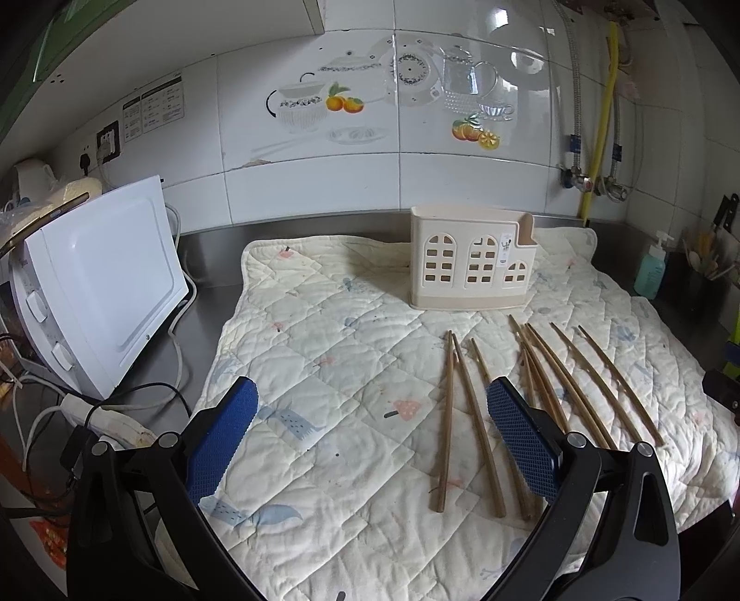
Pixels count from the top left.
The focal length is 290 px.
Range to the point at (250, 137)? (Unit: millimeters) Reply in plain English.
=> About 425 mm.
How far off is the point at (504, 455) from whoever took this picture? (Unit: millimeters) Reply in plain English.
=> Maybe 214 mm.
The point at (384, 287) is how far from the point at (491, 450)? (Unit: millimeters) Reply in plain English.
=> About 324 mm.
How much more distant than the point at (491, 450) is the point at (564, 259)? (Unit: millimeters) Reply in plain English.
=> 328 mm more distance.
Work out how far the point at (366, 248) is from the camera's viewpoint. (Unit: millimeters) Reply in plain English.
=> 512 mm from the camera.
So how far is the point at (250, 137) from the point at (564, 259)? (Unit: millimeters) Reply in plain English.
=> That's roughly 708 mm.
